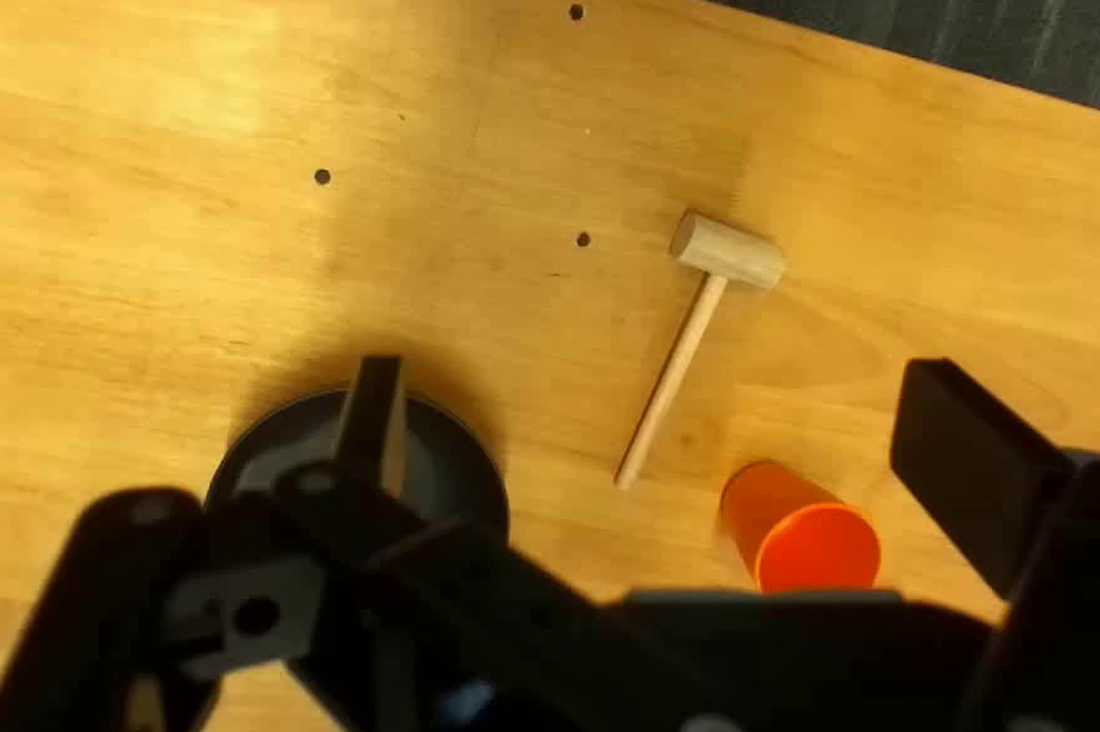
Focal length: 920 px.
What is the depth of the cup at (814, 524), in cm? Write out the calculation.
Actual size ≈ 8.4 cm
Endpoints: (726, 528), (869, 522)
Size in pixels = sqrt((869 - 726)^2 + (528 - 522)^2) = 143 px
Distance = focal length * actual size / size in pixels = 920 * 8.4 / 143 = 54.0 cm
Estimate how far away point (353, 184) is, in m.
0.536
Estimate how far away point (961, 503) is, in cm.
13.9
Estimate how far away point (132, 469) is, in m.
0.564
